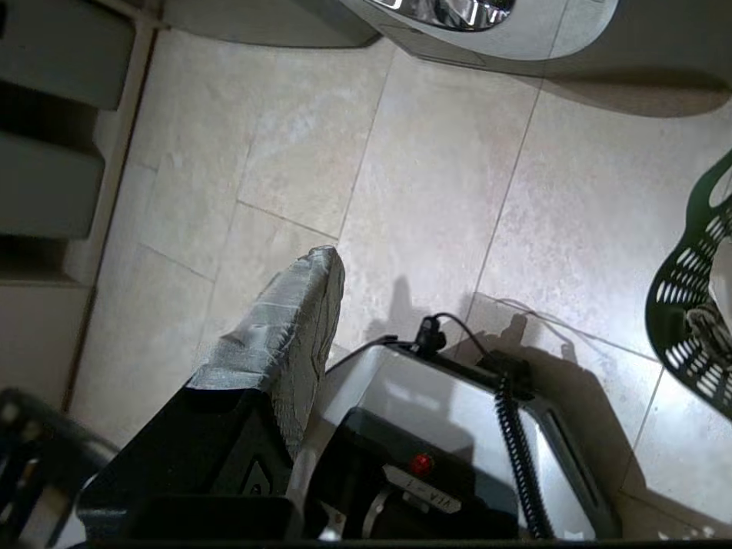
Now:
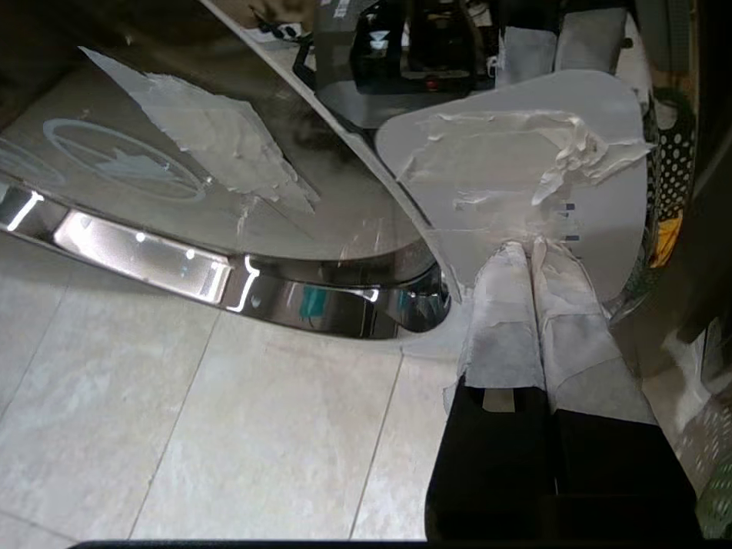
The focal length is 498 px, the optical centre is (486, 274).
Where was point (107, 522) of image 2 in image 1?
[327, 216]
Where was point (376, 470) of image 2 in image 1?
[517, 176]
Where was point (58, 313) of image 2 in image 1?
[273, 70]
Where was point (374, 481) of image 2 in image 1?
[515, 184]
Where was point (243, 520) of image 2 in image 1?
[418, 214]
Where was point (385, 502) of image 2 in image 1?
[524, 199]
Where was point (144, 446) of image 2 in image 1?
[345, 165]
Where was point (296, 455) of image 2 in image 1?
[455, 167]
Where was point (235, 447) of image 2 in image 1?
[410, 163]
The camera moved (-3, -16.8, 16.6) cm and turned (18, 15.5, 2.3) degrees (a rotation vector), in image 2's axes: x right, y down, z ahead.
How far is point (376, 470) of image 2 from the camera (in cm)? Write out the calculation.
Same point in image 1: (517, 176)
Lens distortion: small
With the camera's turn undone = (517, 176) rotated by (-18, -15.5, -2.3) degrees = (379, 336)
Parallax in y = 336 − 470 = -134 px
Pixels from centre = 336 − 274 = 62 px
Depth = (focal length × move down − pixels from centre × move ahead) ÷ parallax = (498 × (-16.8) − 62 × 16.6) ÷ (-134) = (-8366.4 − 1029.2) ÷ (-134) = -9395.6 ÷ (-134) = 70.1 cm
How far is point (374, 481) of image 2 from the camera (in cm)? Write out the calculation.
Same point in image 1: (515, 184)
Lens distortion: small
With the camera's turn undone = (515, 184) rotated by (-18, -15.5, -2.3) degrees = (377, 344)
Parallax in y = 344 − 481 = -137 px
Pixels from centre = 344 − 274 = 70 px
Depth = (focal length × move down − pixels from centre × move ahead) ÷ parallax = (498 × (-16.8) − 70 × 16.6) ÷ (-137) = (-8366.4 − 1162) ÷ (-137) = -9528.4 ÷ (-137) = 69.6 cm
